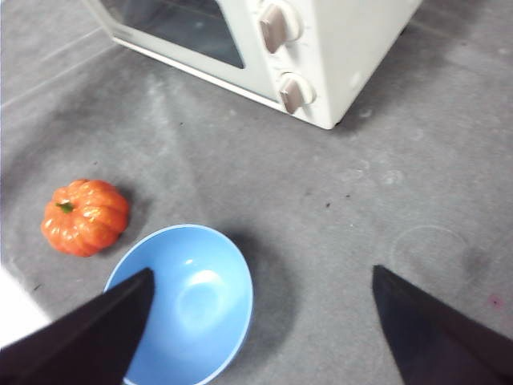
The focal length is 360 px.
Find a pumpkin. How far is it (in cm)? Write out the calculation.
Location: (84, 217)
Endpoints: (45, 207), (126, 227)
Span in pixels = sqrt((126 - 45)^2 + (227 - 207)^2) = 83 px
Actual span: about 8.8 cm
Distance from the camera = focal length * actual span / span in pixels = 360 * 8.8 / 83 = 38.2 cm
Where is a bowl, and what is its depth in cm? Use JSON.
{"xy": [193, 301], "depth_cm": 34.5}
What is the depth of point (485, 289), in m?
0.293
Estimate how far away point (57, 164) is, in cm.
47.5
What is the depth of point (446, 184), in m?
0.337
